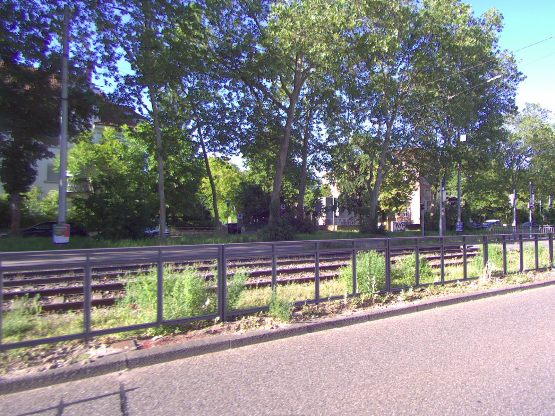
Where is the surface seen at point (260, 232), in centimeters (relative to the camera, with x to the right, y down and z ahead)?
(-106, 153, 2199)

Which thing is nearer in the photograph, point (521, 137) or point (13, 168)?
point (13, 168)

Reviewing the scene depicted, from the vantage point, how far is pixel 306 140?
30.2 m

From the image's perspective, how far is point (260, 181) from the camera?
50255 mm

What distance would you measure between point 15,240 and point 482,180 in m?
49.8

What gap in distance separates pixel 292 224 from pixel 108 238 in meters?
14.0

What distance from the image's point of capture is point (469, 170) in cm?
4023

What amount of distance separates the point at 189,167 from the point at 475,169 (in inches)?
1346

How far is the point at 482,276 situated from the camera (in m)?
6.64

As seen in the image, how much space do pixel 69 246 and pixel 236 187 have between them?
39430mm

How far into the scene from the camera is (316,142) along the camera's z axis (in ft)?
96.7

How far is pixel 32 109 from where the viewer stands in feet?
70.6

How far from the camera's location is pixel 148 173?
34.1 meters

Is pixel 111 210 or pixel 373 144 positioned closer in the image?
pixel 111 210

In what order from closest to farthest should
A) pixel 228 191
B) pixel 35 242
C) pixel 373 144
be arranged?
pixel 35 242 < pixel 373 144 < pixel 228 191

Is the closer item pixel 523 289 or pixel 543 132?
pixel 523 289

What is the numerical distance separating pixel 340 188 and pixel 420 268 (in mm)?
53399

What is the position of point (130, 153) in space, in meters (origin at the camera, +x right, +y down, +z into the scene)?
(-14.47, -5.20, 34.74)

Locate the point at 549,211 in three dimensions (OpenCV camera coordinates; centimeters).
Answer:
(4107, 57, 4928)

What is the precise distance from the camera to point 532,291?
6402 millimetres

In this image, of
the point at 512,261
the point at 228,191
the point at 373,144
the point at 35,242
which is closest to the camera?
the point at 512,261

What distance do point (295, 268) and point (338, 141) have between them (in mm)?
27107

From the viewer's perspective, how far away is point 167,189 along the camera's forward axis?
35.2m
